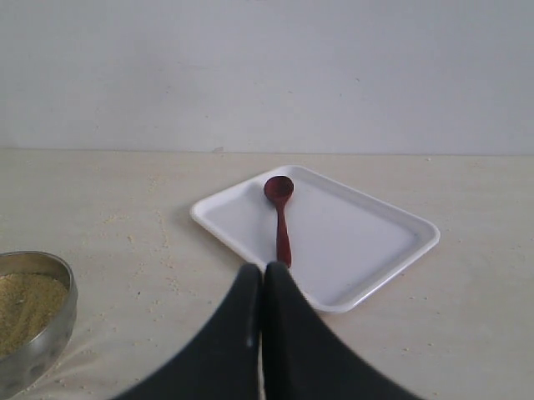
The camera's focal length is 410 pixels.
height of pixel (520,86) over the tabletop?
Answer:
Its height is 109mm.
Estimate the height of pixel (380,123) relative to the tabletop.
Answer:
Its height is 52mm.
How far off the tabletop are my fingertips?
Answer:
The tips are 204mm up.
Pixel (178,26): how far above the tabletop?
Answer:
Its height is 210mm.
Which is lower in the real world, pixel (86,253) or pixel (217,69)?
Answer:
It's pixel (86,253).
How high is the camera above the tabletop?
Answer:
It's 289mm up.
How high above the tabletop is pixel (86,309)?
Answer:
Its height is 0mm.
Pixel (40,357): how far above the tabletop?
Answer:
Its height is 47mm.
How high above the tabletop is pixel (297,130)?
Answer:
Its height is 42mm.
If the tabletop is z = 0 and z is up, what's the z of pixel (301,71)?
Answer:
It's 137mm up.
